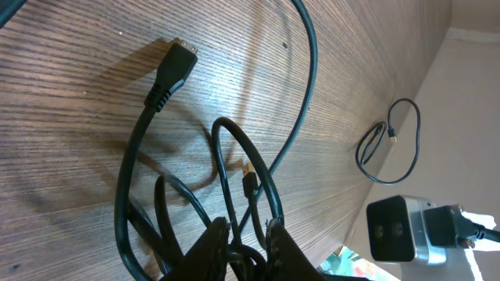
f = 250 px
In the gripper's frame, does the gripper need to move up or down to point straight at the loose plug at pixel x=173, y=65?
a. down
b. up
b.

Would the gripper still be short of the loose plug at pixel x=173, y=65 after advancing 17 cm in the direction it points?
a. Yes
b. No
b.

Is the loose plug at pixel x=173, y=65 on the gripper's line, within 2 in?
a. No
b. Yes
a.

